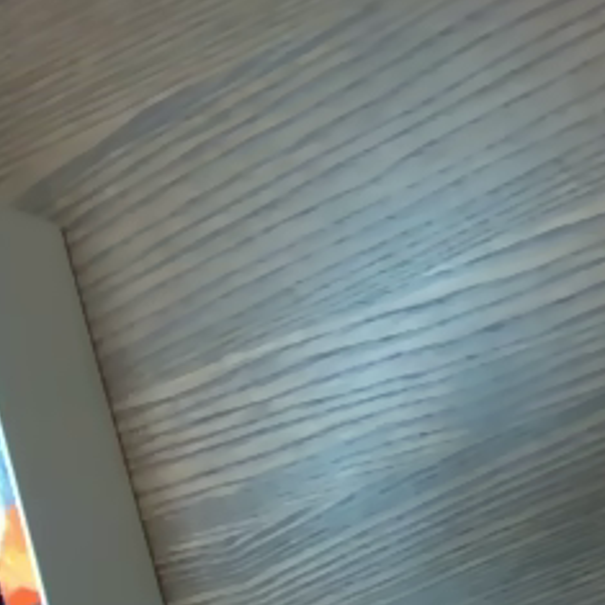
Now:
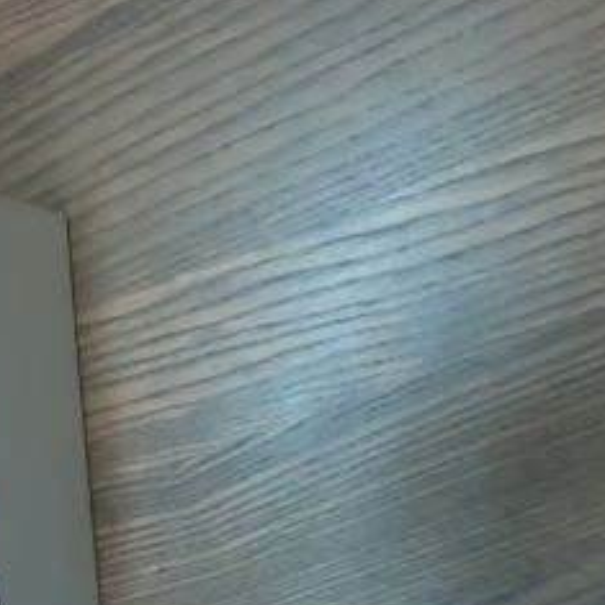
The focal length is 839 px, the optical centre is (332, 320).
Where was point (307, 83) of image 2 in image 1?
[344, 167]
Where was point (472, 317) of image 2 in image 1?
[515, 387]
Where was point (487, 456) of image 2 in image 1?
[537, 525]
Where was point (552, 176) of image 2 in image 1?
[587, 246]
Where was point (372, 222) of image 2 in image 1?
[412, 297]
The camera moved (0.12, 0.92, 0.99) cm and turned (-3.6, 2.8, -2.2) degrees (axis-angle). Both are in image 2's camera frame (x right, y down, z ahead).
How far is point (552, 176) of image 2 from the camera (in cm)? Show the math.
In image 1: (587, 246)
Lens distortion: small
With the camera's turn undone = (587, 246) rotated by (3.6, -2.8, 2.2) degrees = (548, 203)
Disparity in y = 203 − 176 = 27 px
Pixels from centre = 203 − 320 = -117 px
Depth = (focal length × move down − pixels from centre × move ahead) / disparity = (839 × 0.92 − (-117) × 0.99) / 27 = (771.88 − (-115.83)) / 27 = 887.71 / 27 = 32.9 cm
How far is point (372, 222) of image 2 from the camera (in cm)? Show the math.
In image 1: (412, 297)
Lens distortion: small
With the camera's turn undone = (412, 297) rotated by (3.6, -2.8, 2.2) degrees = (373, 247)
Disparity in y = 247 − 222 = 25 px
Pixels from centre = 247 − 320 = -73 px
Depth = (focal length × move down − pixels from centre × move ahead) / disparity = (839 × 0.92 − (-73) × 0.99) / 25 = (771.88 − (-72.27)) / 25 = 844.15 / 25 = 33.8 cm
